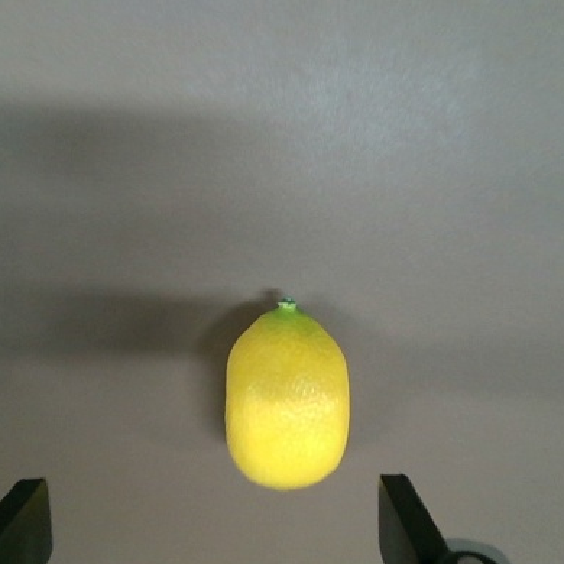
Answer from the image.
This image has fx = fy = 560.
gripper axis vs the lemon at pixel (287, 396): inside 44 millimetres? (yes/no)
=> Yes.
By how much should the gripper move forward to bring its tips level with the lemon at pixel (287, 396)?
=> Approx. 77 millimetres.
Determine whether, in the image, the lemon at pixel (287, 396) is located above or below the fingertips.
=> Above.
